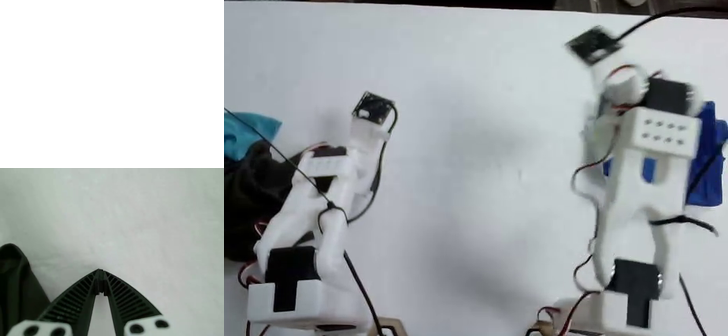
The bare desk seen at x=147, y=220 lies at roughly 13.8 cm from the camera.
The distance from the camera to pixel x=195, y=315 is 14.3 cm.
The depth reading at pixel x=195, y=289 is 14.1 cm.
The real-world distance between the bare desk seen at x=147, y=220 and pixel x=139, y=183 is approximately 3.2 cm.
